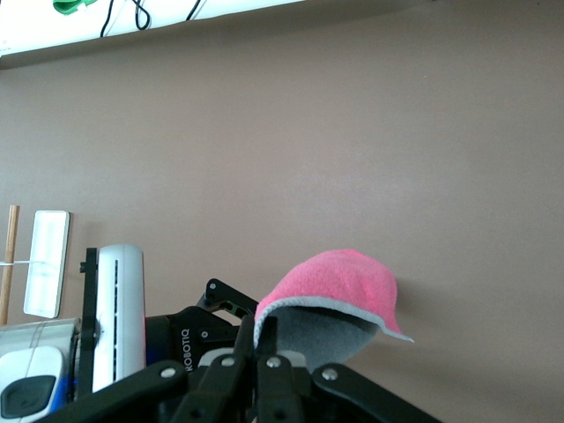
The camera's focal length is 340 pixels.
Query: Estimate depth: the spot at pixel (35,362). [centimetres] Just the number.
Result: 19.7
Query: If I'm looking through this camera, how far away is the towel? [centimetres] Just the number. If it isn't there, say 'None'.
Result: 15.4
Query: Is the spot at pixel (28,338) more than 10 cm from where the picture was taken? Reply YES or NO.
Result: YES
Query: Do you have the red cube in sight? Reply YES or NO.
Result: NO
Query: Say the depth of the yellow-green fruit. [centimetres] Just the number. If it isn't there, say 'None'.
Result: None
